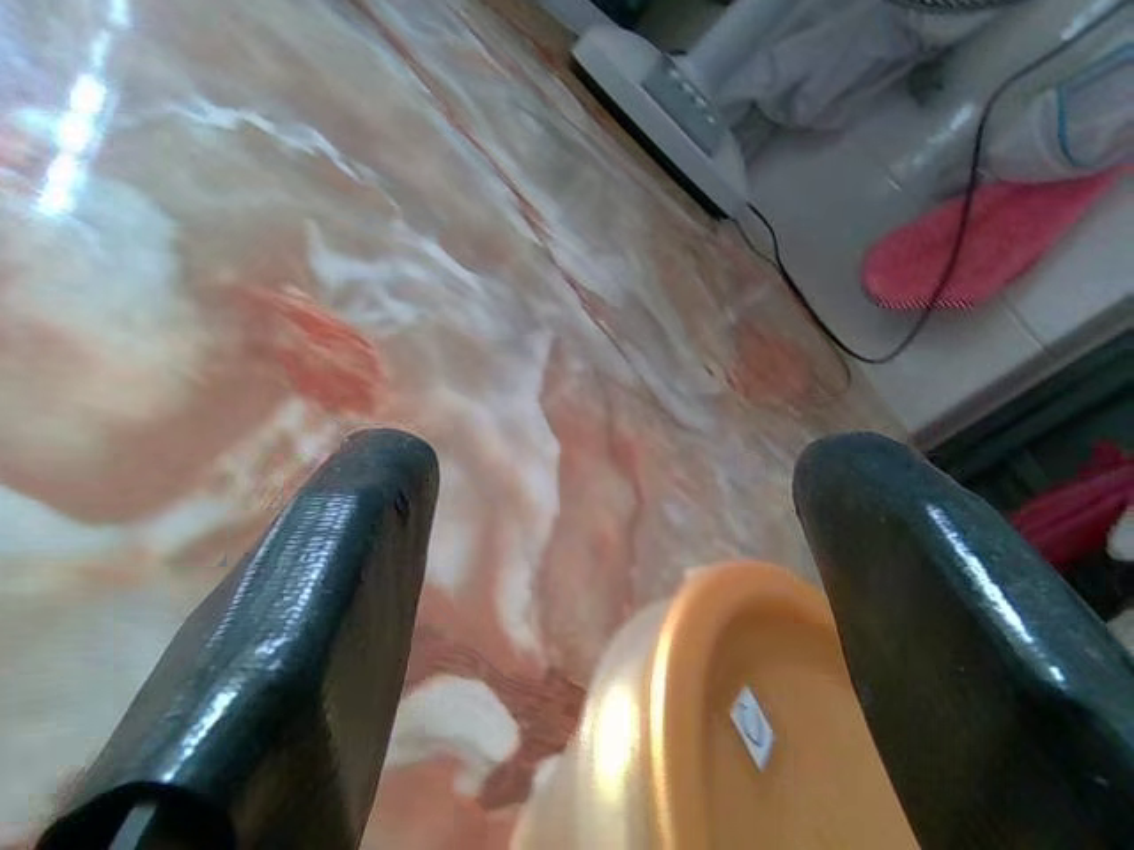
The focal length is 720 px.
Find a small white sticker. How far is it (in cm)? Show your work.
Location: (753, 723)
Opposite edges: (738, 696), (769, 758)
Apparent size = √((769 − 738)² + (758 − 696)²) = 69 px
Actual size ≈ 1.2 cm
Depth = focal length × actual size ÷ apparent size = 720 × 1.2 ÷ 69 = 12.5 cm
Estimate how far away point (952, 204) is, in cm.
73.7
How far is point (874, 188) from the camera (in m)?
0.824
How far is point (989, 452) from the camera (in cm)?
80.7
